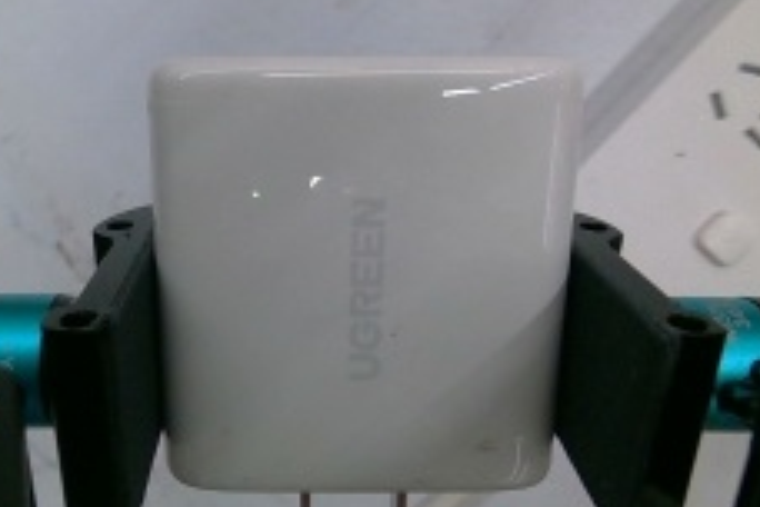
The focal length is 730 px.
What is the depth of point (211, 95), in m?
0.082
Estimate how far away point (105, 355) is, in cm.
7.3
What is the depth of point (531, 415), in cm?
9.2
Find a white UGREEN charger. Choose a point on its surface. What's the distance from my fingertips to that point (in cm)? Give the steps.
Where the fingertips would meet: at (345, 301), depth: about 11.4 cm
White UGREEN charger: at (365, 178), depth: about 8.5 cm
Ahead = object depth - fingertip depth = 8.5 - 11.4 = -2.9 cm
Right of the fingertips: about 0.0 cm
Down from the fingertips: about -1.6 cm
Straight-line distance = sqrt(ahead^2 + right^2 + down^2) = sqrt((-2.9)^2 + 0.0^2 + (-1.6)^2) = 3.3 cm
